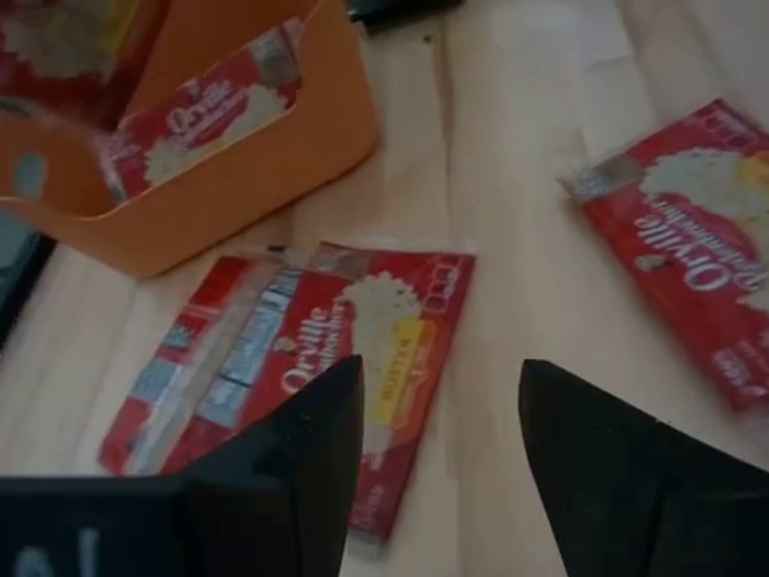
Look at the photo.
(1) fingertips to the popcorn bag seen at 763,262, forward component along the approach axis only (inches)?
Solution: 5.0
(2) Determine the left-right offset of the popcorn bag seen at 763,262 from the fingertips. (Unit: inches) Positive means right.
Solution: 6.0
